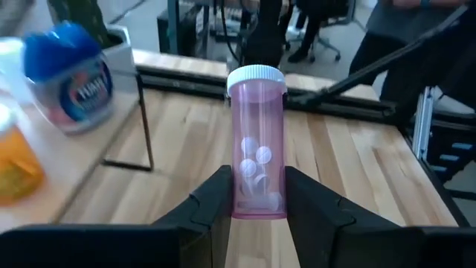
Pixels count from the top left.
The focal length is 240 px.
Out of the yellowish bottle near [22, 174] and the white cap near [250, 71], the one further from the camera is the yellowish bottle.
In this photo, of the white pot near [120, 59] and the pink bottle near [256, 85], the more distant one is the white pot.
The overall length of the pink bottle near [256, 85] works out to 6 cm.
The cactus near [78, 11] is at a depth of 38 cm.
